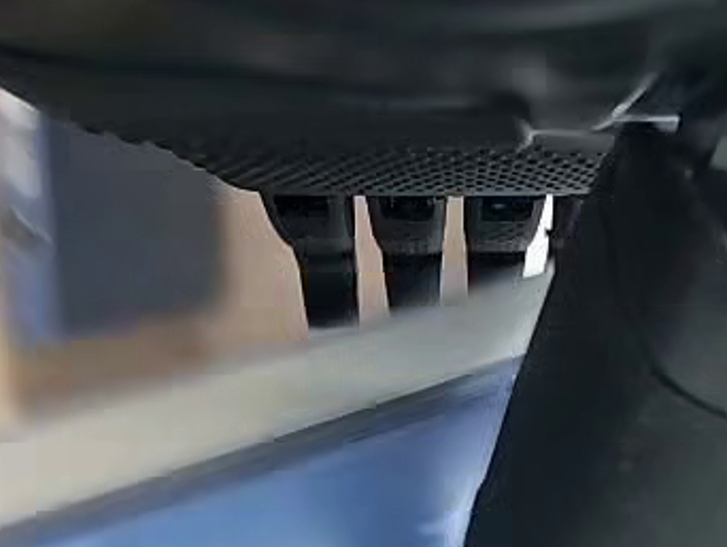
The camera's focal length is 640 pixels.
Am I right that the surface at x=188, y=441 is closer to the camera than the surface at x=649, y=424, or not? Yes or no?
no

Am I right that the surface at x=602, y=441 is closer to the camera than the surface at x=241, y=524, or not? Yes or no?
yes

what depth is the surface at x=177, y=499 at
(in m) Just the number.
0.123

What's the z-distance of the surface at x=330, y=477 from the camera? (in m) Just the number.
0.116

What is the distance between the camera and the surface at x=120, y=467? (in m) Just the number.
0.132

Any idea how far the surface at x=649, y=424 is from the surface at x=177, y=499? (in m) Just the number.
0.092

